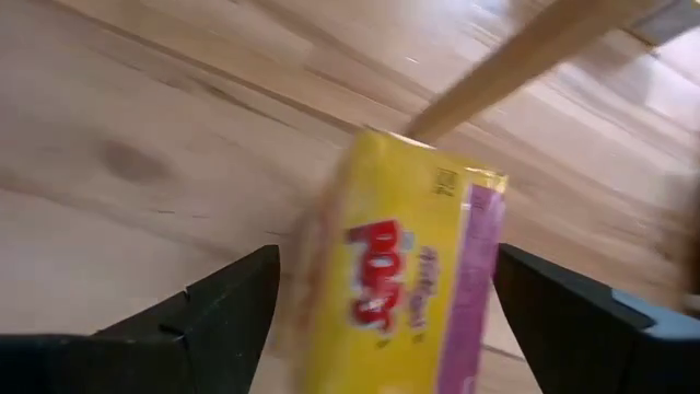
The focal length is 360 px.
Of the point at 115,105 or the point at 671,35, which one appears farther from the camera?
the point at 671,35

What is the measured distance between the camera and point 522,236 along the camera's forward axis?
0.240m

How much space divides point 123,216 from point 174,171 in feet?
0.109

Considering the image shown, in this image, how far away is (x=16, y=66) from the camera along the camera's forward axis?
0.176m

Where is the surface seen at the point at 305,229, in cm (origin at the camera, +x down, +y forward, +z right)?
(1.8, 20.3, -2.8)

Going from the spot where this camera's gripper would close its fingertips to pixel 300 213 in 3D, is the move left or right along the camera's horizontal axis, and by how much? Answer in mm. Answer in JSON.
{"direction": "left", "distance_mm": 42}

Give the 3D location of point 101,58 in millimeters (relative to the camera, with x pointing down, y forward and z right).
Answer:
(-74, 187, -135)

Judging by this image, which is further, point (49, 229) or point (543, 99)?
point (543, 99)

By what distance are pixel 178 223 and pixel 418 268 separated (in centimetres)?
14.9

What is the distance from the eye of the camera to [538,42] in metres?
0.107

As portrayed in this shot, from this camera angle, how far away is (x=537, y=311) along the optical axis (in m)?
0.084

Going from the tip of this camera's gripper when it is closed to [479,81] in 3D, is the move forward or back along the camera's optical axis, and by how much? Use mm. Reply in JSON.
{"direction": "forward", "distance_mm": 31}

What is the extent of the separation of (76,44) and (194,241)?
0.395 feet

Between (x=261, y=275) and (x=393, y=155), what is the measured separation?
0.044 meters

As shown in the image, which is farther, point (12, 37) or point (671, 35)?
point (671, 35)

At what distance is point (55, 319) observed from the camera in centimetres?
16.6

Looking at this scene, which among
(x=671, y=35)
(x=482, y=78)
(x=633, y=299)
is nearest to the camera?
(x=633, y=299)

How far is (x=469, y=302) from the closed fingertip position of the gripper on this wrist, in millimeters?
30

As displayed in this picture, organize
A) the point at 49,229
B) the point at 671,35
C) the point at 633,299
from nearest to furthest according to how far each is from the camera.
the point at 633,299
the point at 49,229
the point at 671,35

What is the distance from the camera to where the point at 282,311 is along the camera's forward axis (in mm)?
194

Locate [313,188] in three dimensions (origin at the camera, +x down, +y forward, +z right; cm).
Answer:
(-0.5, 20.7, -2.4)

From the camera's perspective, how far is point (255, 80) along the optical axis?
0.207m

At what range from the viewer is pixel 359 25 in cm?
22.9

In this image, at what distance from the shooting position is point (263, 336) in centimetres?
9.2

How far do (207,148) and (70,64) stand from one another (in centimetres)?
8.0

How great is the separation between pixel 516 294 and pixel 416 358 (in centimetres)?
3.2

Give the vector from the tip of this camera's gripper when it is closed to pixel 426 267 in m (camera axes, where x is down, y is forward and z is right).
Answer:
(-0.002, -0.025, 0.006)
